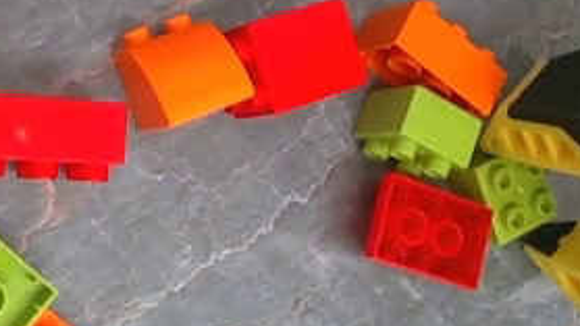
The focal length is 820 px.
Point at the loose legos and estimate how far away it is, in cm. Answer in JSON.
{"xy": [285, 55], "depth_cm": 27.0}
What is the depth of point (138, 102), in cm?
27.3
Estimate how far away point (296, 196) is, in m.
0.30
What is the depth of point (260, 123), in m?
0.30
